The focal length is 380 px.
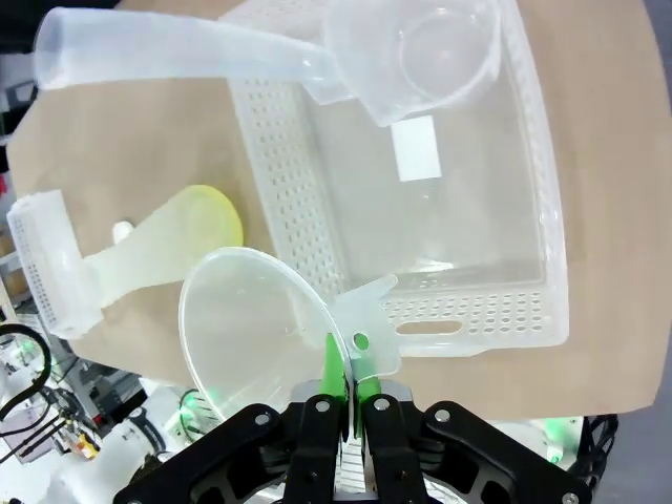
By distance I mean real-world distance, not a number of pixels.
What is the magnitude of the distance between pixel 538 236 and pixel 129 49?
0.305 m

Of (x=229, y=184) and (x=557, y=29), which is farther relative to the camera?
(x=229, y=184)

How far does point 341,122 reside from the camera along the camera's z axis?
1.056ft

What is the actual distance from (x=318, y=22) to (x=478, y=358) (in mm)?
347

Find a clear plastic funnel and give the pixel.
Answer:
[252,326]

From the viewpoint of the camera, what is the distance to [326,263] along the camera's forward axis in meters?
0.349

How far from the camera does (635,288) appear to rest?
0.832 feet

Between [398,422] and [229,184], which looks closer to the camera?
[398,422]

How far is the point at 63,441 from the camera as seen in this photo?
1.969 meters

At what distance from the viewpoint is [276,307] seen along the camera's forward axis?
0.588 feet

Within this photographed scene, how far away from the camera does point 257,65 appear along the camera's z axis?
0.207 metres

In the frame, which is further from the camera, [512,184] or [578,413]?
[578,413]

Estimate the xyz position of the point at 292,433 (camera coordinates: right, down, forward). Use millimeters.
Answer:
(-12, 48, 96)

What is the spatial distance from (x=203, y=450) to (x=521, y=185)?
284 millimetres

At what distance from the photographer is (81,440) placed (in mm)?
1487

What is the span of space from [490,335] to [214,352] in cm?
18.6

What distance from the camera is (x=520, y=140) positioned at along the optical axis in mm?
264

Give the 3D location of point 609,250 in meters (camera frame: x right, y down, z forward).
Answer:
(0.223, -0.006, 0.257)
